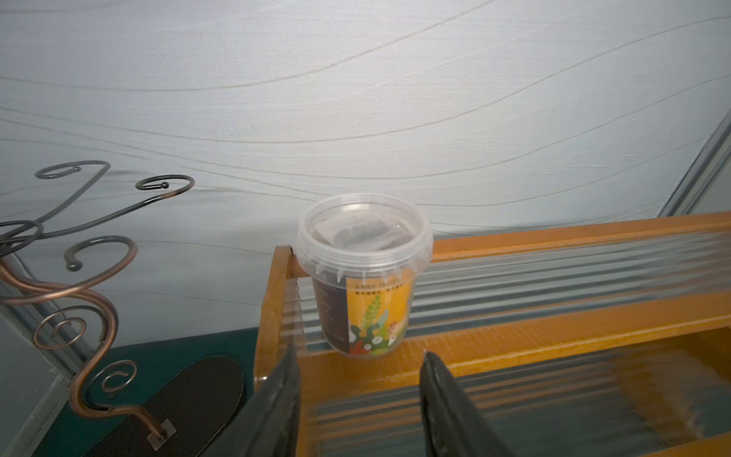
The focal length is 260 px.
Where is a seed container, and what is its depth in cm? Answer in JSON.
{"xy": [364, 277], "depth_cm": 11.1}
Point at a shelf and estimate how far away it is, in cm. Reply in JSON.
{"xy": [554, 336], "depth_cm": 15.0}
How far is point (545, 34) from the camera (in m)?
0.339
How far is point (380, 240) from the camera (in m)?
0.124
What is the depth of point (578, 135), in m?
0.429
